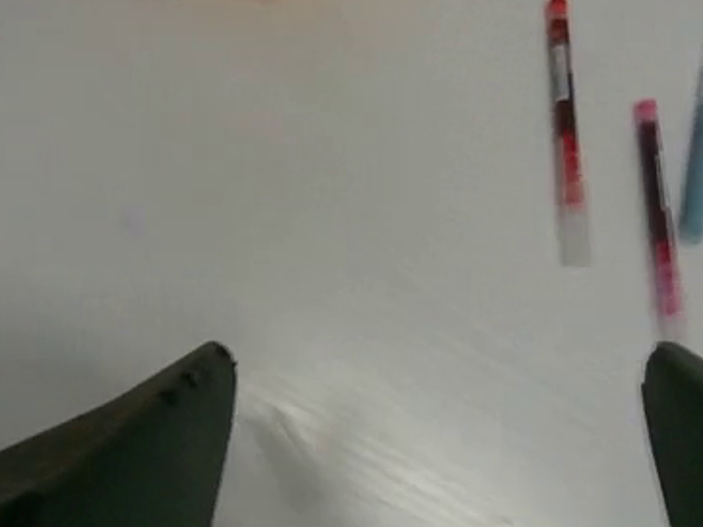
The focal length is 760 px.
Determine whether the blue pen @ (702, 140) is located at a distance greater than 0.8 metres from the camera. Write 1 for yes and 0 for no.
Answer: 0
